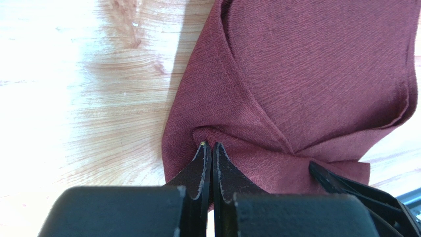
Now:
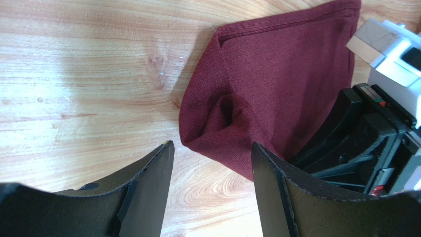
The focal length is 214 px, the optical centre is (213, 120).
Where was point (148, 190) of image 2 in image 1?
on the gripper
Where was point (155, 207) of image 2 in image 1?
on the gripper
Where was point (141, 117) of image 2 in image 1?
[111, 85]
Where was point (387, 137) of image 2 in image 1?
moved
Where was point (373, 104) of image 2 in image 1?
moved
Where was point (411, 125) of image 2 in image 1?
moved
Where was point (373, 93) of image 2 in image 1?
moved
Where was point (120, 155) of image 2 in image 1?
[89, 133]
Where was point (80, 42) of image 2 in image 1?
out of view
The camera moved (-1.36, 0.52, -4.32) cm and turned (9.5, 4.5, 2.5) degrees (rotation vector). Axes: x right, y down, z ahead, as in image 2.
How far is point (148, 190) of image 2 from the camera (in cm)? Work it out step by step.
In image 1: it moves with the camera, so can't triangulate
Depth ≈ 9.2 cm
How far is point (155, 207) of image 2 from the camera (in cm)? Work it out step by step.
In image 1: it moves with the camera, so can't triangulate
Depth ≈ 10.2 cm
